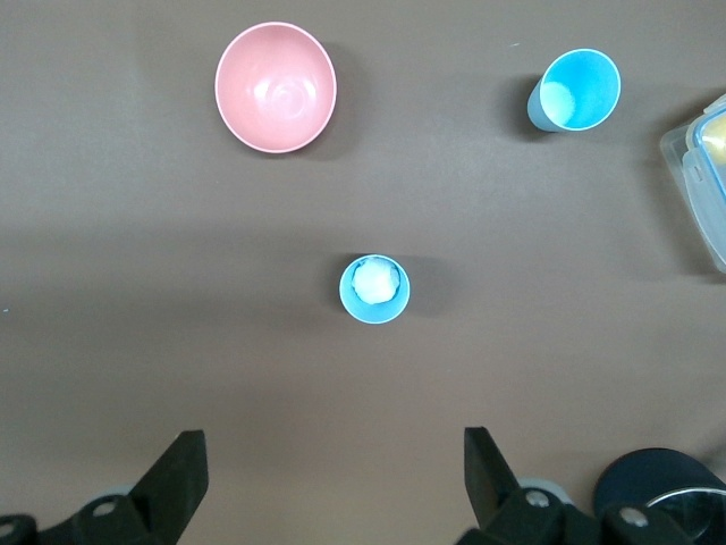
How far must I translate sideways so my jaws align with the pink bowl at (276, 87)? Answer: left: 8.9 centimeters
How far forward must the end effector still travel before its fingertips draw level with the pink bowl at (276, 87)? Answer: 37.3 centimeters
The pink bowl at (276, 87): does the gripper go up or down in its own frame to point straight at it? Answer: up
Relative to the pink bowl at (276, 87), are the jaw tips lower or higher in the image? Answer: lower
